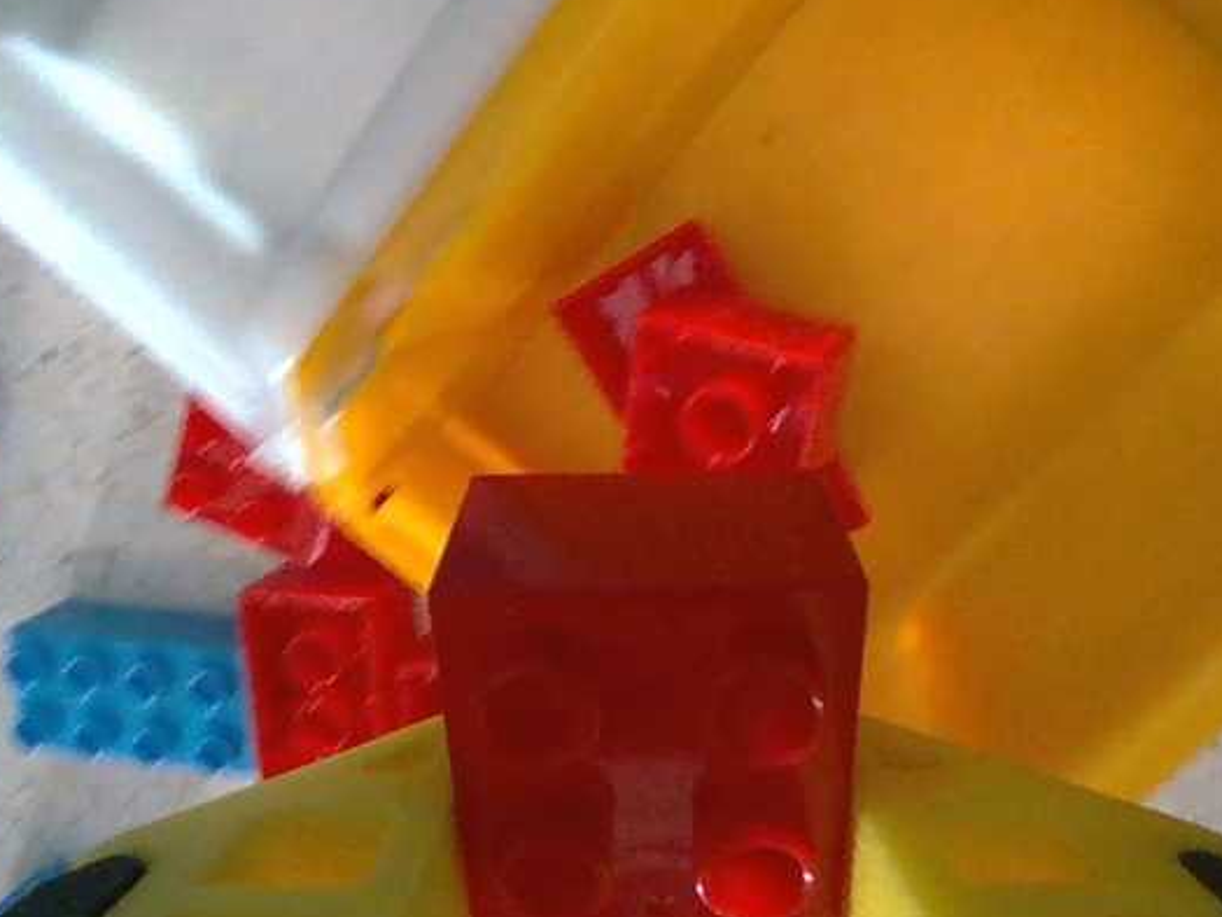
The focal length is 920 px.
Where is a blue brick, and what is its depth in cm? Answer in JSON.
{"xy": [115, 680], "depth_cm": 21.0}
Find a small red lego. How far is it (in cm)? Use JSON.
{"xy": [649, 638], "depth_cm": 6.8}
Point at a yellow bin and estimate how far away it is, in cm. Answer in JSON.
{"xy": [1027, 117], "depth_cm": 17.0}
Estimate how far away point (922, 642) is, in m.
0.180
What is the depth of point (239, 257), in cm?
18.8
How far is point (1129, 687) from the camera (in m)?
0.119
